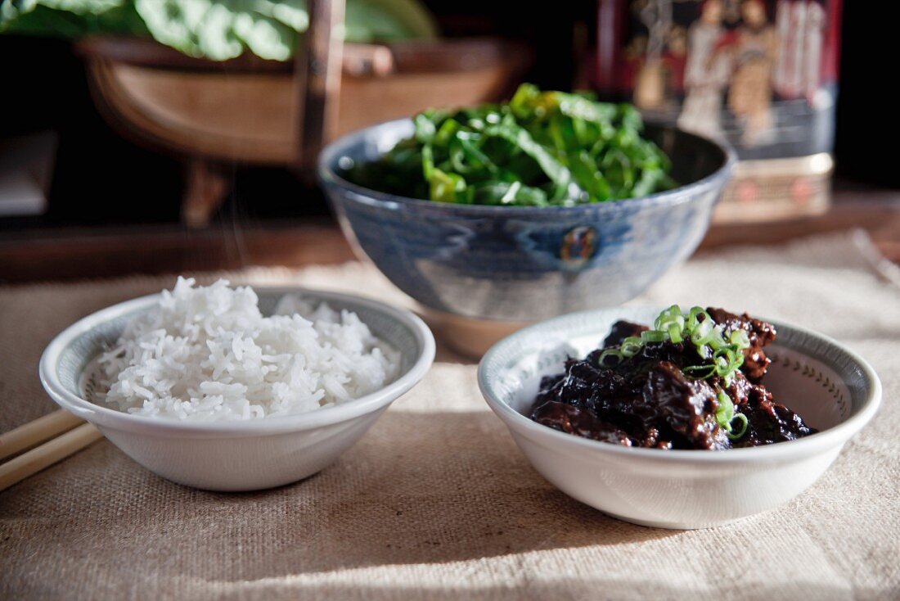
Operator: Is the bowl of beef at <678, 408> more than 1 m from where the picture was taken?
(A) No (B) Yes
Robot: A
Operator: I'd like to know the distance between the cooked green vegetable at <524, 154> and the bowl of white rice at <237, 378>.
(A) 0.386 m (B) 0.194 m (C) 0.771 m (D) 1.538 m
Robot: B
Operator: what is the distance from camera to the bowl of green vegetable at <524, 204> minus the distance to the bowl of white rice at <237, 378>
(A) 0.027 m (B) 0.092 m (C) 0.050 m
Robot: B
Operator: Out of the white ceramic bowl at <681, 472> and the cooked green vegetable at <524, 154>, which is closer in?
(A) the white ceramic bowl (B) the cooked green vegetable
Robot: A
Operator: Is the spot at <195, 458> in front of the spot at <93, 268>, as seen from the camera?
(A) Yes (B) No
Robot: A
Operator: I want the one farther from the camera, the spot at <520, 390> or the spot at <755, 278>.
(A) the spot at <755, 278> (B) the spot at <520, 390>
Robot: A
